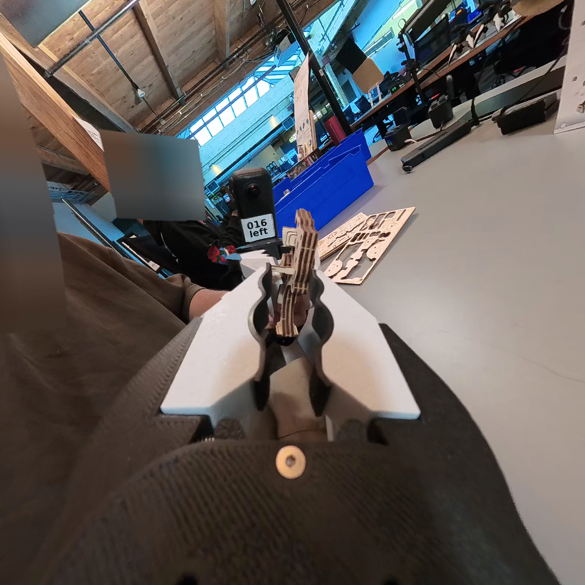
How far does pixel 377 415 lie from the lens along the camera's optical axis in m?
0.063

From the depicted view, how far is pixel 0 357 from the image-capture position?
6.91 inches

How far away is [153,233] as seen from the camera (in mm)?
1147

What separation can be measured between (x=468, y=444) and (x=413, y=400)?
0.045ft

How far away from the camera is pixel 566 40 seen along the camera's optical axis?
1.216 meters

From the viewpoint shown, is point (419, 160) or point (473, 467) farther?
point (419, 160)

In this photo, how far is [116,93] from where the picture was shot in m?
4.055

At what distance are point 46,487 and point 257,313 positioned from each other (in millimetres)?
183

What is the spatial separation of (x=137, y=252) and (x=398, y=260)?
3.813 ft

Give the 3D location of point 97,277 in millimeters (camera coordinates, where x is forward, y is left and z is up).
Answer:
(313, 249, 19)

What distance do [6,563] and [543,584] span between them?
0.223m

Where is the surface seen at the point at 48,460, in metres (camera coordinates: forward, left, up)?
(0.159, 0.158, -0.109)

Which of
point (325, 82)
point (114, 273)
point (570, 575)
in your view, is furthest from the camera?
point (325, 82)

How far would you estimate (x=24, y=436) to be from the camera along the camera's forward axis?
15.7 cm

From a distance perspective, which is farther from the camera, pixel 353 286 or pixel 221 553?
pixel 353 286

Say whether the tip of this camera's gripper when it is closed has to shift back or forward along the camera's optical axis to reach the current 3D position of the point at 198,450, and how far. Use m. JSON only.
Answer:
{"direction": "back", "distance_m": 0.101}

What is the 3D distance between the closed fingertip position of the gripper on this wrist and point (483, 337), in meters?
0.150

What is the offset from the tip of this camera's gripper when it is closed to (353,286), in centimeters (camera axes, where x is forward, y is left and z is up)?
(18.7, -8.5, -0.6)

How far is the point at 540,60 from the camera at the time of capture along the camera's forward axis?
142.2 cm

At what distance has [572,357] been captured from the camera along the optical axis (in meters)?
0.141

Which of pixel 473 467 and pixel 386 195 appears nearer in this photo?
pixel 473 467

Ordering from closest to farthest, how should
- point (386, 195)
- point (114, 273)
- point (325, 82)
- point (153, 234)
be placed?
point (114, 273)
point (386, 195)
point (153, 234)
point (325, 82)

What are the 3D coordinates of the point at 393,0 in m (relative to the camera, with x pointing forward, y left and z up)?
(4.861, -1.994, 5.778)

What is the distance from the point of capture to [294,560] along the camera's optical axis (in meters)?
0.038

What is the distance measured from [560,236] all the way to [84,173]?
638.9cm

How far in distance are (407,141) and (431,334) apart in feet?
2.476

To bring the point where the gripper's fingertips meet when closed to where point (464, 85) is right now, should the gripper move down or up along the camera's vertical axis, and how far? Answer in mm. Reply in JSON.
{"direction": "up", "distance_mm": 1552}
